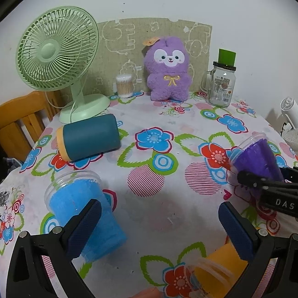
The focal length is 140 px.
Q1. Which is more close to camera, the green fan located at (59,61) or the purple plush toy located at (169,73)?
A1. green fan

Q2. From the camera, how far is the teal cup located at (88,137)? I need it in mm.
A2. 218

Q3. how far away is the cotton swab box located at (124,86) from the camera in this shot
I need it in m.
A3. 0.425

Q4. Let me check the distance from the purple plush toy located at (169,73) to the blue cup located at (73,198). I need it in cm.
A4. 38.3

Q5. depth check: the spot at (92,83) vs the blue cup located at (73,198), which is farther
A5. spot at (92,83)

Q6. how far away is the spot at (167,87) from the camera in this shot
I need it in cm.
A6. 38.1

